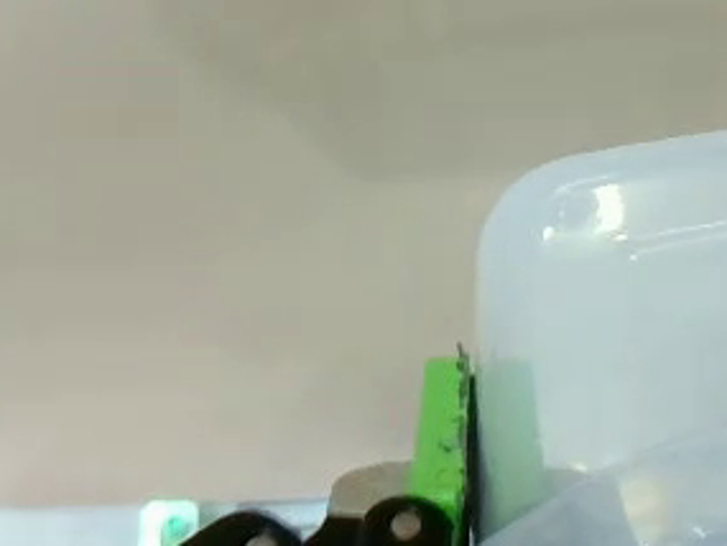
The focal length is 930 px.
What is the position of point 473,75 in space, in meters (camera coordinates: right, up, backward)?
(0.036, 0.066, -0.301)

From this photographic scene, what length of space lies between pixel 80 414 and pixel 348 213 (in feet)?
0.505

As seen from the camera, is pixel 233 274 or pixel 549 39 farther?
pixel 233 274

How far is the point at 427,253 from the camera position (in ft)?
1.126

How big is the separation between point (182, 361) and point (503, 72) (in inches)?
6.77

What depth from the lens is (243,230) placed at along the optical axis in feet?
1.097

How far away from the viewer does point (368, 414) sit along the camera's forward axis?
39.2cm

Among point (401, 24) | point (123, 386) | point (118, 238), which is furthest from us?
point (123, 386)

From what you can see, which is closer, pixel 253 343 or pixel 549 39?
pixel 549 39

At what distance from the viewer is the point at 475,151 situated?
31.9 centimetres

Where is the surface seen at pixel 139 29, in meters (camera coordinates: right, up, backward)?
(-0.074, 0.078, -0.288)

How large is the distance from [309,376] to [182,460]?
0.255ft

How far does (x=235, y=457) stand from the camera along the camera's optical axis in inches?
15.91

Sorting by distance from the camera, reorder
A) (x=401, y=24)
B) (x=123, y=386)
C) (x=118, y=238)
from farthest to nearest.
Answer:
(x=123, y=386) > (x=118, y=238) > (x=401, y=24)

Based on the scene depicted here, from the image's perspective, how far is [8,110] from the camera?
0.993 feet

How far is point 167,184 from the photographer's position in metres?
0.322

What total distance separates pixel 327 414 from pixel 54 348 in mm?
117

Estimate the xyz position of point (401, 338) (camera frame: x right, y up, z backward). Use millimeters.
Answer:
(15, -26, -367)

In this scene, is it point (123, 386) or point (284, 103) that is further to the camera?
point (123, 386)

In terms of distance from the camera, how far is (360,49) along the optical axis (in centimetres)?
29.5

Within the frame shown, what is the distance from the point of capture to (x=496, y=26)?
29.2 cm

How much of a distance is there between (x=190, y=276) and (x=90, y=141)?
0.065 meters

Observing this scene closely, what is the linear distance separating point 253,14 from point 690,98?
154 mm
